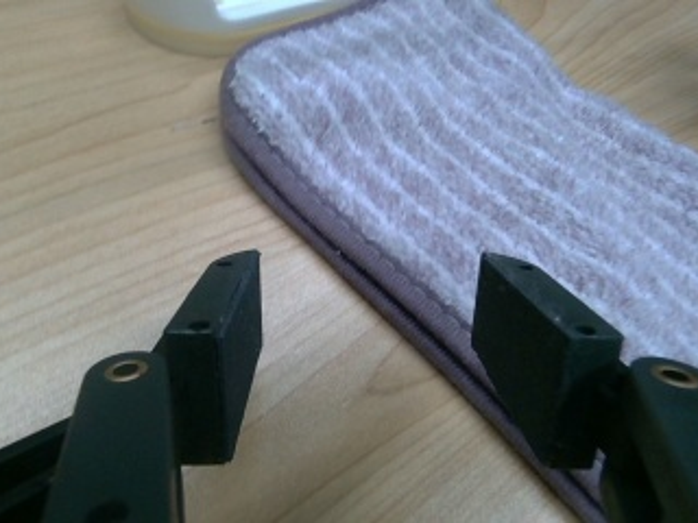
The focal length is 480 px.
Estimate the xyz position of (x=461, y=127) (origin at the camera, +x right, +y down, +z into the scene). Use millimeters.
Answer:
(40, -48, 173)

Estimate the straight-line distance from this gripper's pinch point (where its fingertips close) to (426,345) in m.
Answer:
0.03

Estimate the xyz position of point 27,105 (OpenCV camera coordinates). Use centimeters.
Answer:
(-10.9, -5.3, 15.3)

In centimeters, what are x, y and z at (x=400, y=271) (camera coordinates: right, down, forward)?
(1.4, 0.3, 13.1)

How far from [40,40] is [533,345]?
0.20 meters

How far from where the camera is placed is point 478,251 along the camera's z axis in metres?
0.14

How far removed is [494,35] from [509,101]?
0.120ft

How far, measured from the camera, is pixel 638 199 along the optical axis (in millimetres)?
171

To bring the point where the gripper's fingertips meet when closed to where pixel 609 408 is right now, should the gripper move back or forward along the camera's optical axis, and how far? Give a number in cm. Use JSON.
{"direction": "back", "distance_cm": 4.4}

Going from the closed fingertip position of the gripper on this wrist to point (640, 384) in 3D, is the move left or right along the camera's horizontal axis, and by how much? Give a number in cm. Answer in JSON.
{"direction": "right", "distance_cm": 3.5}

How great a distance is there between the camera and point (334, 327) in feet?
0.42

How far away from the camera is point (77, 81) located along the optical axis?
0.16 metres

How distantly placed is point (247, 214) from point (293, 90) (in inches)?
1.75

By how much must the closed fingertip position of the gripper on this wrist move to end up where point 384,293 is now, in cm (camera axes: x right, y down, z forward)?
(0.7, 0.1, 2.1)

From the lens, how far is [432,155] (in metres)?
0.16

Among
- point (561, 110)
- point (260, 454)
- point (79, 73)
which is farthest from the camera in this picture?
point (561, 110)

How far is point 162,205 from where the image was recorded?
14.0cm

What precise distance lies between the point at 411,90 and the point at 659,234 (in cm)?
9.7

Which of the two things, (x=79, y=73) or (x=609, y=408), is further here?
(x=79, y=73)

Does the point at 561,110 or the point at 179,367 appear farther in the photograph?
the point at 561,110

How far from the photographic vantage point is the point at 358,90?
16.3cm

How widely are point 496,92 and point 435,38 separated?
0.03 m

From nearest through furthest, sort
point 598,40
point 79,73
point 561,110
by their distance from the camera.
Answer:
point 79,73 < point 561,110 < point 598,40

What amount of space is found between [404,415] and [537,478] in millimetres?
35

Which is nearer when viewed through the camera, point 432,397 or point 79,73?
point 432,397

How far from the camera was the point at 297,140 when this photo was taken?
0.483 feet

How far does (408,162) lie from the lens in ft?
0.52
